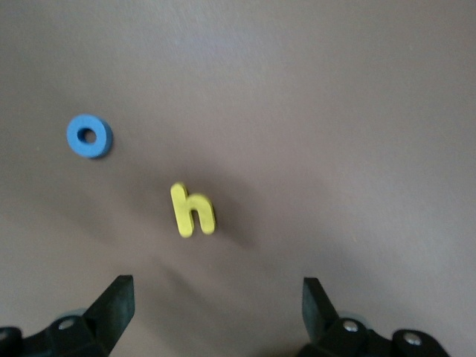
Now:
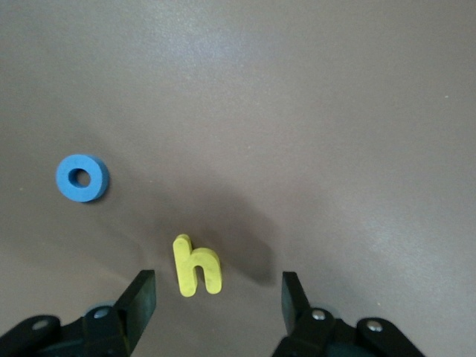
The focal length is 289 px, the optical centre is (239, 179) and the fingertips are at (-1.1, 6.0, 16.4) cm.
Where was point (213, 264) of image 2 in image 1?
[207, 207]
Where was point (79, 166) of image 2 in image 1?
[86, 125]
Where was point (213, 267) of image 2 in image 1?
[206, 209]
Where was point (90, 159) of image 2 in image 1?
[95, 119]
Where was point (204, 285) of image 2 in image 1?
[199, 227]
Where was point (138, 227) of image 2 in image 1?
[139, 179]
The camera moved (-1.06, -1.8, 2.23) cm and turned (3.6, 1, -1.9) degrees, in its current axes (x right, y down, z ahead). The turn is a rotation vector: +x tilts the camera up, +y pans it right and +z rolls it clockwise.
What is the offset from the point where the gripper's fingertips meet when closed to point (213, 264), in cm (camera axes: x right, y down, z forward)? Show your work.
Match in image 1: (207, 207)
Lens distortion: small
Corrected for the turn = (207, 207) rotated by (-3.6, -1, 1.9) degrees = (200, 224)
Parallax in y = 224 − 264 = -40 px
Pixels from centre = 224 − 179 = 45 px
Depth = (focal length × move down − pixels from centre × move ahead) ÷ parallax = (289 × (-1.8) − 45 × 2.23) ÷ (-40) = (-520.2 − 100.35) ÷ (-40) = -620.55 ÷ (-40) = 15.5 cm
Right of the camera = (x − centre x) × depth ÷ focal length = (213 − 239) × 15.5 ÷ 289 = -1.4 cm
Down from the camera = (y − centre y) × depth ÷ focal length = (264 − 179) × 15.5 ÷ 289 = 4.6 cm
From the fingertips = (right, down, depth) − fingertips = (-1.4, 4.6, 15.5) − (-1.1, 6.0, 16.4) = (-0.3, -1.4, -0.9) cm
Between the fingers? maybe
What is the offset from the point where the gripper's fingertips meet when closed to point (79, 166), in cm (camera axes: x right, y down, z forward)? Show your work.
Match in image 1: (86, 125)
Lens distortion: small
Corrected for the turn = (86, 125) rotated by (-3.6, -1, 1.9) degrees = (83, 138)
Parallax in y = 138 − 166 = -28 px
Pixels from centre = 138 − 179 = -41 px
Depth = (focal length × move down − pixels from centre × move ahead) ÷ parallax = (289 × (-1.8) − (-41) × 2.23) ÷ (-28) = (-520.2 − (-91.43)) ÷ (-28) = -428.77 ÷ (-28) = 15.3 cm
Right of the camera = (x − centre x) × depth ÷ focal length = (79 − 239) × 15.3 ÷ 289 = -8.5 cm
Down from the camera = (y − centre y) × depth ÷ focal length = (166 − 179) × 15.3 ÷ 289 = -0.7 cm
From the fingertips = (right, down, depth) − fingertips = (-8.5, -0.7, 15.3) − (-1.1, 6.0, 16.4) = (-7.4, -6.7, -1.1) cm
Between the fingers? no
